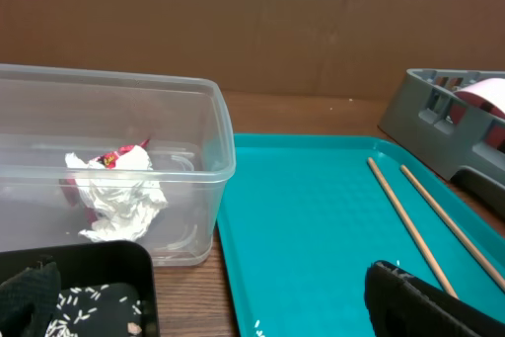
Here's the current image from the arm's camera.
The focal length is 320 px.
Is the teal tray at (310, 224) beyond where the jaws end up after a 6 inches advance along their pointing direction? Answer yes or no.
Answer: Yes.
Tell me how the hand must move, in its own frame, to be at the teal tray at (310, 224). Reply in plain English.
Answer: Using the gripper's own axes, the move from the fingertips to the teal tray at (310, 224) is 4.0 inches to the right, 5.5 inches down and 8.1 inches forward.
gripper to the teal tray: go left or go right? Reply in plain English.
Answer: In this image, the teal tray sits on the gripper's right.
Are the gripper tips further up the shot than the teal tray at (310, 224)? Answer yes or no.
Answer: No.
